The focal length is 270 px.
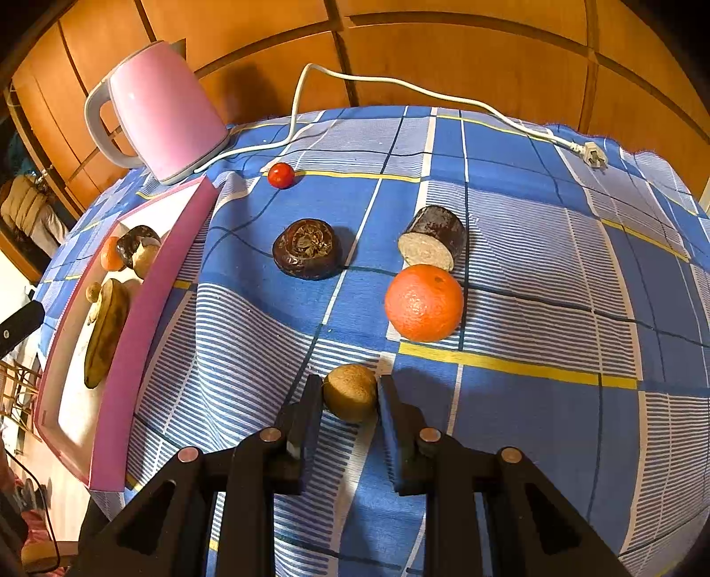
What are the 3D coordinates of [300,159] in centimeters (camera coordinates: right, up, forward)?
(-5.3, 16.5, 26.3)

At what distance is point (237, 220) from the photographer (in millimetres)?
204

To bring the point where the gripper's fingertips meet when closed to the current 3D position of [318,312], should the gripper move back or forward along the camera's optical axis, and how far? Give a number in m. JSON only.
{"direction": "forward", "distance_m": 0.031}

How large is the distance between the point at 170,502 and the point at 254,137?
43.6cm

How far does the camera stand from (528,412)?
0.353ft

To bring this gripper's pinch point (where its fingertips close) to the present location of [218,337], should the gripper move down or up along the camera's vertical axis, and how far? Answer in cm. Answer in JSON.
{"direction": "up", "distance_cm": 2.2}

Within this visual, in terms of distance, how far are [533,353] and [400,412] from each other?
0.289 ft

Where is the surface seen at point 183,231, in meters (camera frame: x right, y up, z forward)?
(-0.146, 0.069, 0.201)

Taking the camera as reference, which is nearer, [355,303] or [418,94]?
[355,303]

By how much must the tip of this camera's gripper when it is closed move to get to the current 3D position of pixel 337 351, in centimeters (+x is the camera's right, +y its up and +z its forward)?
(-0.7, 1.5, 1.6)

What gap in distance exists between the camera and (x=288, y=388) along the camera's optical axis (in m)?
0.127

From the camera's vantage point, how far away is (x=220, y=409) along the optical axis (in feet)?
0.348

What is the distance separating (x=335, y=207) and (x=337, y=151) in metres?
0.103

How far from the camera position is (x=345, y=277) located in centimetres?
17.1

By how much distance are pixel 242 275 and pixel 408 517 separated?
163 millimetres

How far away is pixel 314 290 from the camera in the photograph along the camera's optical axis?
16.9cm

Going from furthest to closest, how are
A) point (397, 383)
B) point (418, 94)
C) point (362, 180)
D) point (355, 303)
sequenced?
1. point (418, 94)
2. point (362, 180)
3. point (355, 303)
4. point (397, 383)

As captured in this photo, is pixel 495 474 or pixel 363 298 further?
pixel 363 298

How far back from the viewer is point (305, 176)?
0.242m

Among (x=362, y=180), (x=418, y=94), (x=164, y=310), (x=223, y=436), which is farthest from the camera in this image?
(x=418, y=94)

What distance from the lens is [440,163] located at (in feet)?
0.725

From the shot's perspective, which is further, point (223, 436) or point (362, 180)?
point (362, 180)

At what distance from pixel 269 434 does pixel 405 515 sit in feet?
0.239

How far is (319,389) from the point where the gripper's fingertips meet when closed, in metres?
0.024

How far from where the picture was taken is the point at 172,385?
0.479 feet

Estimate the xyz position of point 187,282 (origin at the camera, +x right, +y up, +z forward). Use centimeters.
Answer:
(-13.2, 2.3, 19.4)

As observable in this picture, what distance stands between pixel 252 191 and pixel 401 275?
0.654 ft
